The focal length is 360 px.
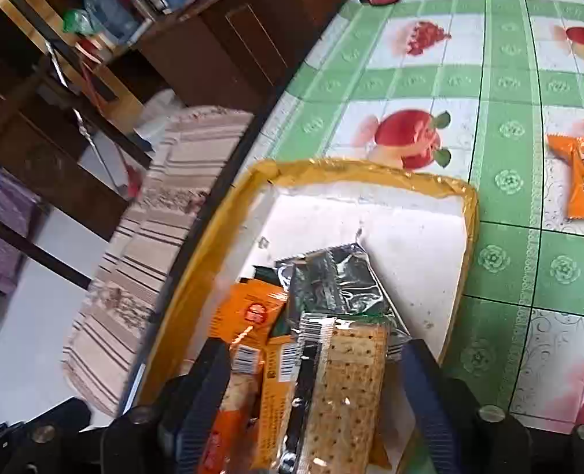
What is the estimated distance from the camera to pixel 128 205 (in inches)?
33.95

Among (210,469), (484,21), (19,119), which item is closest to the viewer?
(210,469)

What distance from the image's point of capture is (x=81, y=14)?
124.2cm

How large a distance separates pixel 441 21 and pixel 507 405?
435mm

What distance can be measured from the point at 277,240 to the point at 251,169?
63 mm

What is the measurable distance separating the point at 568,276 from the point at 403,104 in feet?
0.72

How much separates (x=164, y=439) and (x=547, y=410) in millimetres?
197

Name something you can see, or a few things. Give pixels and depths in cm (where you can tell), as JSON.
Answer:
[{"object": "green fruit-print tablecloth", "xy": [565, 329], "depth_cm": 16.2}, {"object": "clear cracker packet", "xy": [345, 410]}]

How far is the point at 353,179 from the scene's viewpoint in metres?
0.26

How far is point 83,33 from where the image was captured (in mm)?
1327

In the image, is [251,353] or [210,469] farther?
[251,353]

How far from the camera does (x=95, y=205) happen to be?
0.79 m

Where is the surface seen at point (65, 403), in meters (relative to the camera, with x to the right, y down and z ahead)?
(-0.127, 0.089, 0.150)

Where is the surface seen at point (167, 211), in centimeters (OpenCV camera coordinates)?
(-27.0, -5.6, 74.0)

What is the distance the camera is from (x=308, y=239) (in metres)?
0.28

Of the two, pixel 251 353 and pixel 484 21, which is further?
pixel 484 21

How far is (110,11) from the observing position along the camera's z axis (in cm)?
119.4

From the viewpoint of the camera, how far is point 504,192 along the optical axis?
0.23 m
